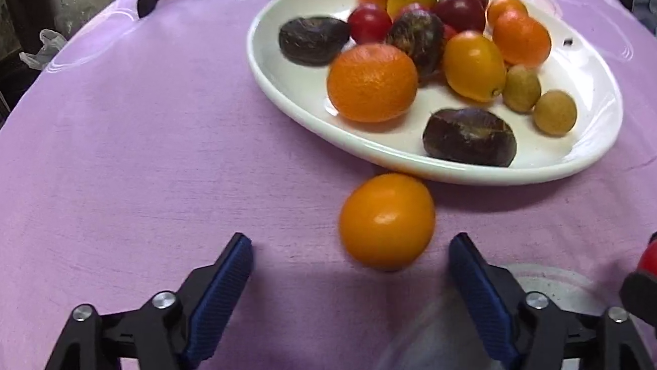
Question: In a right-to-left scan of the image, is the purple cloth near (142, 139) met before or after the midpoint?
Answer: after

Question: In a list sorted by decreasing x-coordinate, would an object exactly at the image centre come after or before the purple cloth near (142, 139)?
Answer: before

